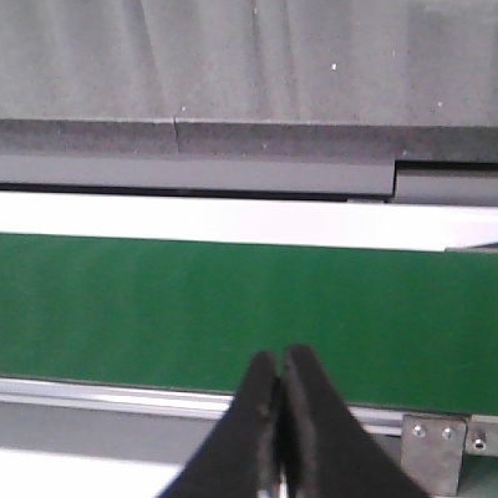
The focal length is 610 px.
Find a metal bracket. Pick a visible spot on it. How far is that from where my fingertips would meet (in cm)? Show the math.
Where the fingertips would meet: pixel (288, 395), depth ≈ 11.7 cm
Metal bracket: pixel (433, 438), depth ≈ 32.7 cm
Forward = object depth − fingertip depth = 32.7 − 11.7 = 21.0 cm
Right of the fingertips ≈ 7.9 cm
Down from the fingertips ≈ 8.0 cm
Total distance = √(forward² + right² + down²) = √(21.0² + 7.9² + 8.0²) = 23.8 cm
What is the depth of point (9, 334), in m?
0.39
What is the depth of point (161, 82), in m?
0.65
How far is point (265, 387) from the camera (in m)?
0.10
